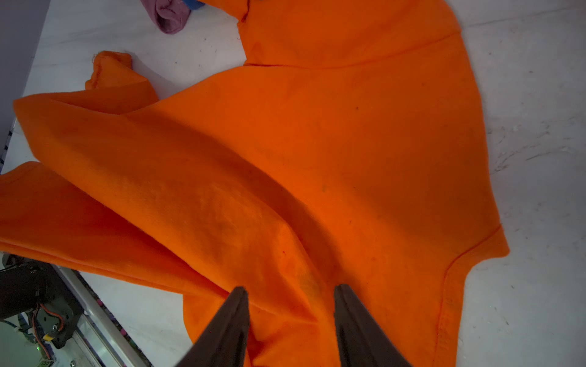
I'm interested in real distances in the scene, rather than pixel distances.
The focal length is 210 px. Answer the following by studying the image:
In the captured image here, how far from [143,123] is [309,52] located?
0.568 feet

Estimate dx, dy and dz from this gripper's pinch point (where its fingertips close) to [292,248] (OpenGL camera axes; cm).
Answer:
(0.2, -0.2, -7.4)

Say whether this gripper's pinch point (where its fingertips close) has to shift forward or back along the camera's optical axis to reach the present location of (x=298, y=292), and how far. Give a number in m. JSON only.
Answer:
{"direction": "forward", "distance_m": 0.077}

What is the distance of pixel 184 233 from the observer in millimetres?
154

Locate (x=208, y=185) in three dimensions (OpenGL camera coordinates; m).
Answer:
(-0.069, -0.005, -0.174)

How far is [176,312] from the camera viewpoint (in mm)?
244

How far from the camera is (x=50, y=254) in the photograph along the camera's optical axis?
138 millimetres

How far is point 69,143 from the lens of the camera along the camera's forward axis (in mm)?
148

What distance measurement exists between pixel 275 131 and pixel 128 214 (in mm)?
136

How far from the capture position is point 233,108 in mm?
209

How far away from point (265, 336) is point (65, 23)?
1.676 ft

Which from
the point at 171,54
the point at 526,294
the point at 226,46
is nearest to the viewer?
the point at 526,294

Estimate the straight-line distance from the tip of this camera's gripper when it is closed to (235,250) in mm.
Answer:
80

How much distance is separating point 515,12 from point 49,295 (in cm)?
61.7

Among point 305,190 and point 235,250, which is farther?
point 305,190

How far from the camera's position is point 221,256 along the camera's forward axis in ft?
0.517

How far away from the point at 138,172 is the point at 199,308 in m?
0.143

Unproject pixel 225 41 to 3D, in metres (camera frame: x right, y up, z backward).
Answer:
(-0.070, 0.141, -0.226)

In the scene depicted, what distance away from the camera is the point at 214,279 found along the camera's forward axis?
15.6 cm

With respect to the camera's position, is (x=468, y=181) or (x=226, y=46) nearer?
(x=468, y=181)

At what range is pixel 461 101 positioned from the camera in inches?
6.06

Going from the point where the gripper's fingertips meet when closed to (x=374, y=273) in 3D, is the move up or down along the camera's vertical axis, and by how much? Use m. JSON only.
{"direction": "down", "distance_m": 0.023}

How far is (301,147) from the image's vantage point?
0.193 m

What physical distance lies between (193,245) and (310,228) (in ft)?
0.321

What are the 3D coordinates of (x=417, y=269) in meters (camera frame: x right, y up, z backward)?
(0.101, -0.066, -0.162)

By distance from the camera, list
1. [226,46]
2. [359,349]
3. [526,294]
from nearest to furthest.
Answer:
[359,349]
[526,294]
[226,46]

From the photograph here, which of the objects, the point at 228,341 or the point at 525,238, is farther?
the point at 525,238
